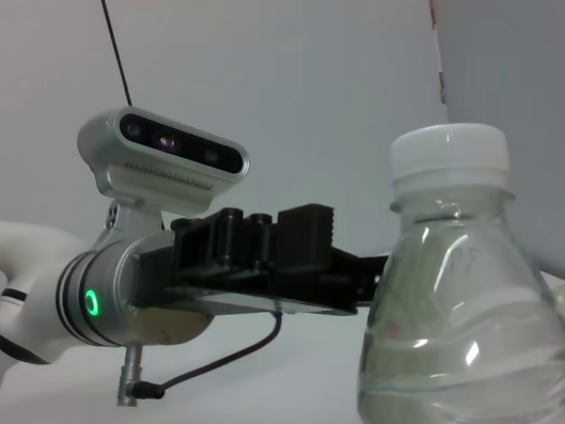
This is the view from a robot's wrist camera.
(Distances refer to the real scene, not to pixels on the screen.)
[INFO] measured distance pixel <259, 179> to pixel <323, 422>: 38 centimetres
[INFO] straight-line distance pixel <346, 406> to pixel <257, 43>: 46 centimetres
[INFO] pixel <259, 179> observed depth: 83 centimetres
